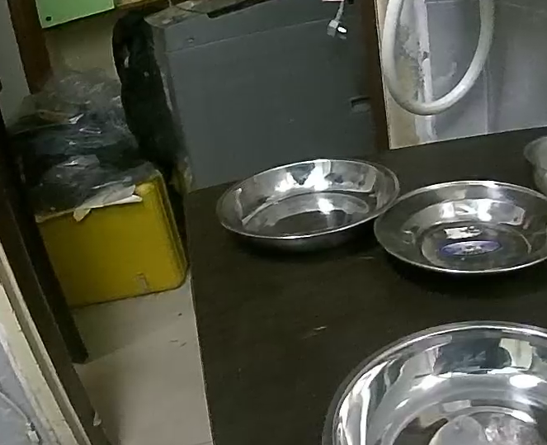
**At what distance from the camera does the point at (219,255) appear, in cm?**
~55.2 centimeters.

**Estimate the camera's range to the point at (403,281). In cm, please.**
~46.5 centimeters.

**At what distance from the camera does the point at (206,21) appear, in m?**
~1.207 meters.

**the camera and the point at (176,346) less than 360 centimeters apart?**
Yep.

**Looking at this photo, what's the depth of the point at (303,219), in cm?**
~58.4 centimeters.

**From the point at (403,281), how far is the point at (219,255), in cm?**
~17.2 centimeters.

